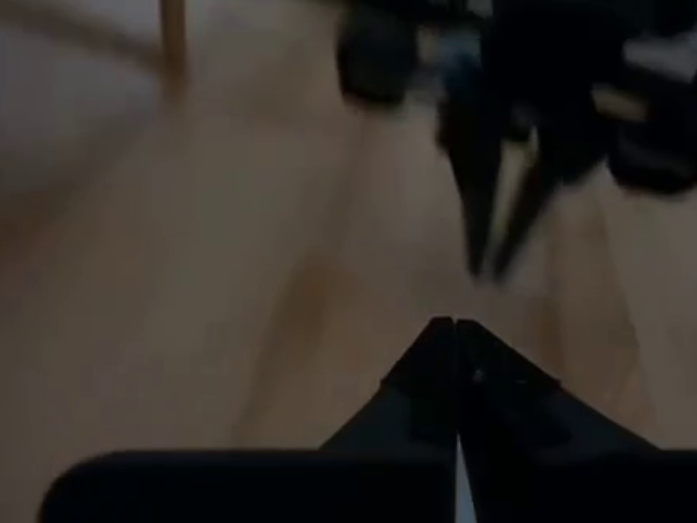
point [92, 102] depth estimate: 12.7 in
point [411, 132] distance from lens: 14.8 in
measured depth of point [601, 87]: 8.4 in
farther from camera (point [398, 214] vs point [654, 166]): point [398, 214]
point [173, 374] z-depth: 8.3 in
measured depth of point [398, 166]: 13.5 in
